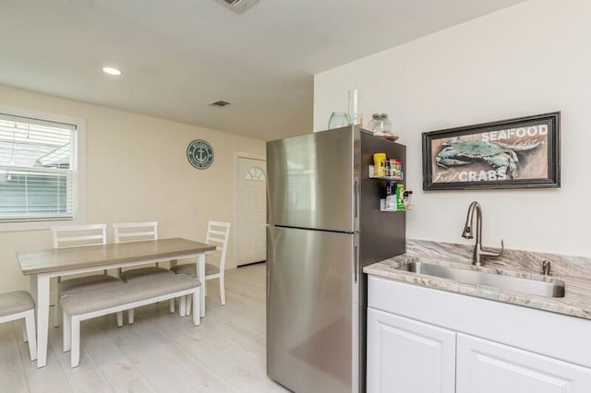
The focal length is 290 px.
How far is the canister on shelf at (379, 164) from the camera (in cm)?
164.3
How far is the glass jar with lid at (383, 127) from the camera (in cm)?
196.8
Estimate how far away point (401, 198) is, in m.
1.770
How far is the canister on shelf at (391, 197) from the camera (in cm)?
175.4
